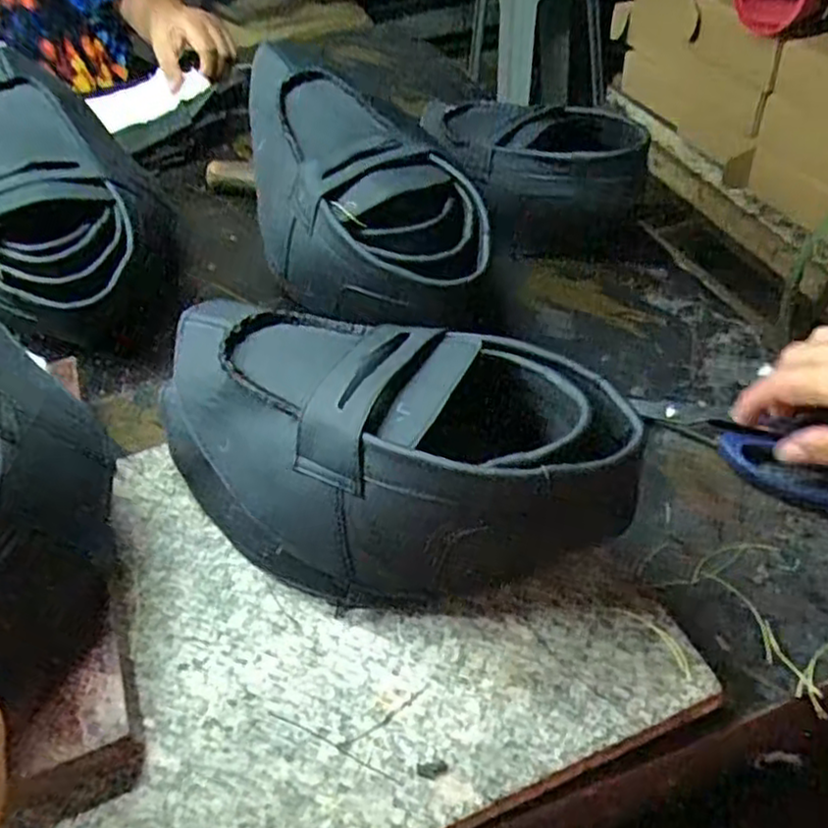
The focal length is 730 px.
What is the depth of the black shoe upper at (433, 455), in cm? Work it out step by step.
Edge pixels: (160, 416), (640, 482)
True span: about 24.6 cm
Span in the image = sqrt((640 - 160)^2 + (482 - 416)^2) = 485 px
Distance from the camera = focal length * true span / span in the image = 730 * 24.6 / 485 = 37.0 cm
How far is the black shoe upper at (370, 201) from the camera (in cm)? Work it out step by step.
Edge pixels: (311, 46), (311, 312)
True span: about 19.7 cm
Span in the image = 312 - 46 = 266 px
Distance from the camera = focal length * true span / span in the image = 730 * 19.7 / 266 = 54.1 cm
